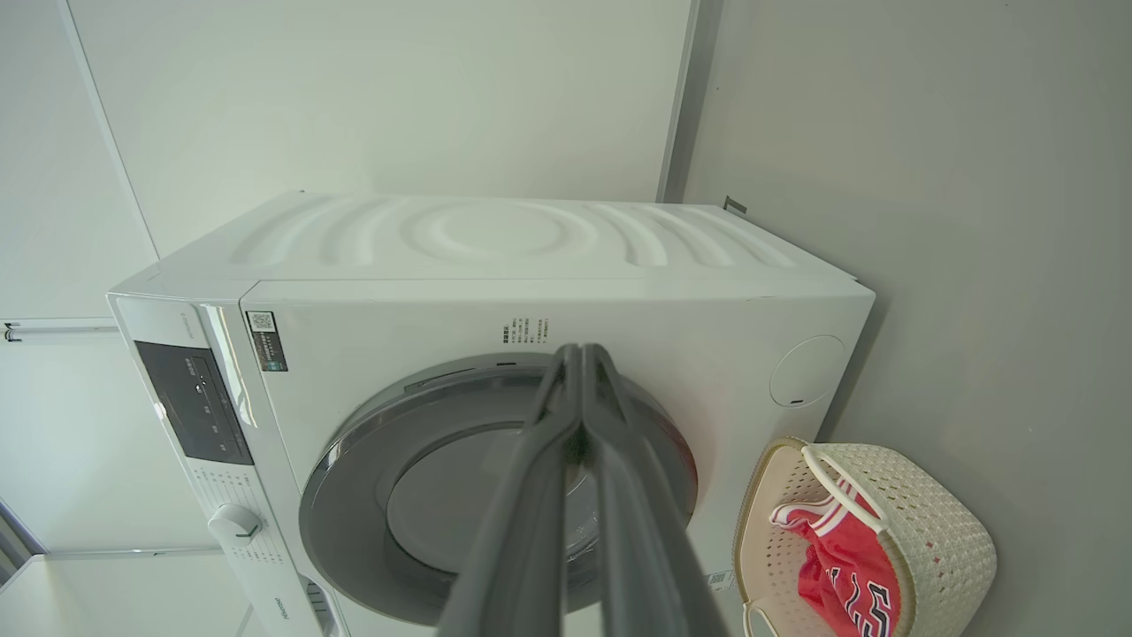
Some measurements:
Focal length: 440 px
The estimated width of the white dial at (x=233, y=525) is 0.051 m.
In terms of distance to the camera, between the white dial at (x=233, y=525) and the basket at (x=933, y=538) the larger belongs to the white dial.
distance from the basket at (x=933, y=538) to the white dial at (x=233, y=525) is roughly 0.717 m
